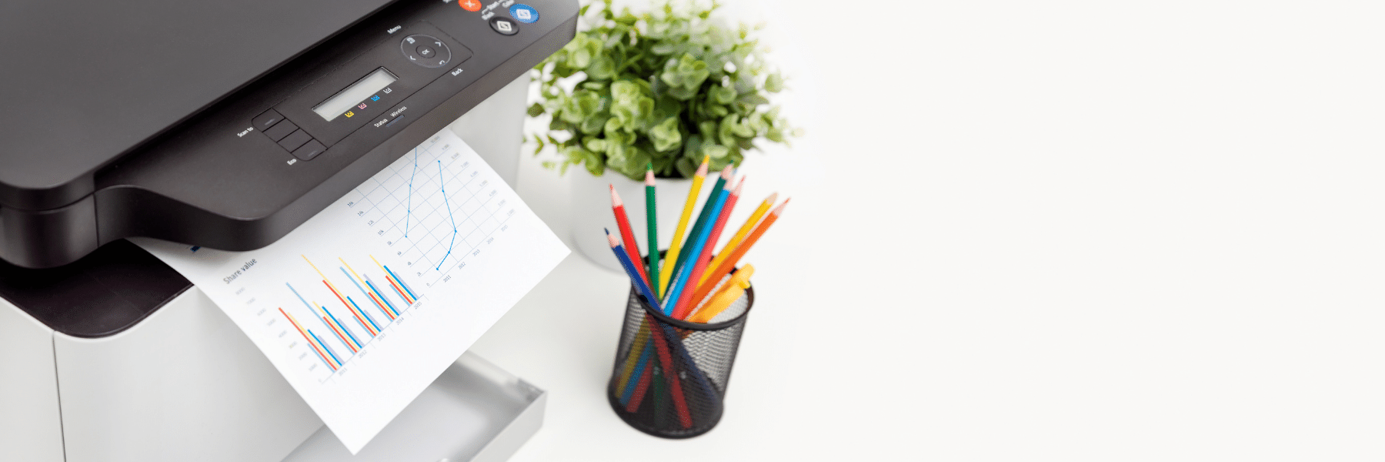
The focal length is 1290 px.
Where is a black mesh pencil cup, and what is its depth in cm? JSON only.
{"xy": [675, 368], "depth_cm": 88.4}
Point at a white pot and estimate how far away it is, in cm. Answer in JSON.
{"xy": [635, 209], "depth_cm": 101.8}
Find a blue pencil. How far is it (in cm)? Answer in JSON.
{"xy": [666, 330], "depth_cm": 86.0}
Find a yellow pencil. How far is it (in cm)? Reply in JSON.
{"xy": [682, 226], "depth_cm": 86.8}
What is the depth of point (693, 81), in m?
0.949
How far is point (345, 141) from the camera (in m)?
0.696
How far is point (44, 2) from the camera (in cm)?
68.4
